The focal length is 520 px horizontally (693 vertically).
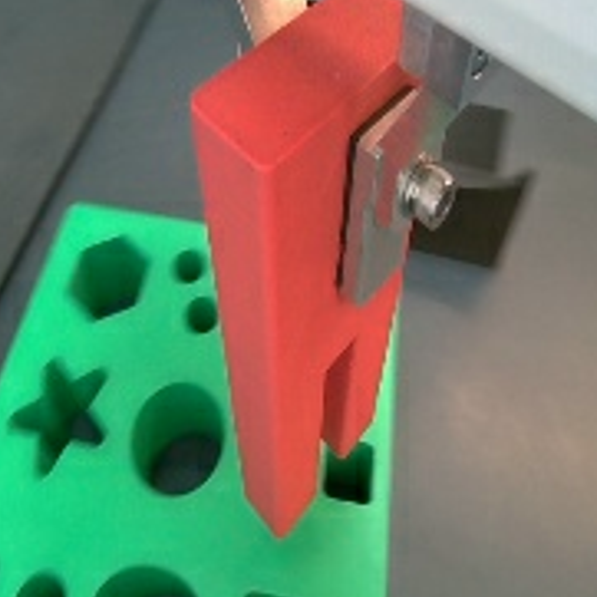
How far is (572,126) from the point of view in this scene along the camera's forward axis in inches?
19.06

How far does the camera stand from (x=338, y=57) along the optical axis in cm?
11.7

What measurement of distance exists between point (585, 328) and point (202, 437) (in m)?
0.284

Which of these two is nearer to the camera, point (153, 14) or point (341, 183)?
point (341, 183)

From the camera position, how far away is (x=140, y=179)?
440 mm

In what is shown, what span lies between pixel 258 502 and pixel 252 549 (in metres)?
0.055

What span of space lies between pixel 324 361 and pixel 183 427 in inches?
7.53

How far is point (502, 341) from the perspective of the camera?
0.375 meters

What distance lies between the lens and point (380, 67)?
116mm

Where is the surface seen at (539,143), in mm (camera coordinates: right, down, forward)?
(217, -105, 472)

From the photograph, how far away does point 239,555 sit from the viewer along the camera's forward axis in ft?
0.837

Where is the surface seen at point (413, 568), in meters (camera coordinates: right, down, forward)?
(0.069, 0.121, 0.301)

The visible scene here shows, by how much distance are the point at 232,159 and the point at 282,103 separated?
0.045 feet

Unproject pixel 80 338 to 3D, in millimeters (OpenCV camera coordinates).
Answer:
(-132, 18, 311)

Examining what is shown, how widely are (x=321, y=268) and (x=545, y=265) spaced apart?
0.333 metres

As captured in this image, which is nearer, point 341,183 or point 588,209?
point 341,183

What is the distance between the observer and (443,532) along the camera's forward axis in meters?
0.312

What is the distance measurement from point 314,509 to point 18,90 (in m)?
0.323

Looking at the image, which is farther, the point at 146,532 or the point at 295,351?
the point at 146,532

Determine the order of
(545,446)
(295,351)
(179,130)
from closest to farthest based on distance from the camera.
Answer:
(295,351) → (545,446) → (179,130)

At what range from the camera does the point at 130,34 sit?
20.82 inches

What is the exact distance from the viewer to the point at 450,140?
1.440 ft

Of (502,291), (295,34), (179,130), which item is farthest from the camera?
(179,130)
